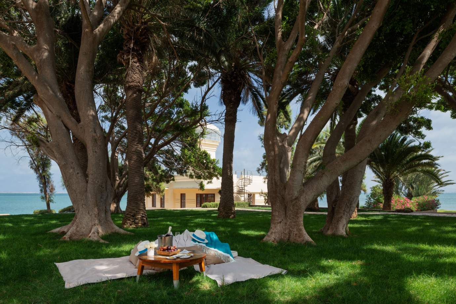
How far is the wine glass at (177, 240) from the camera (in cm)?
588.7
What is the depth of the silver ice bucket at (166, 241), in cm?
496.1
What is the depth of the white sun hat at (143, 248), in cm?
542.6
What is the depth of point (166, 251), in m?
4.680
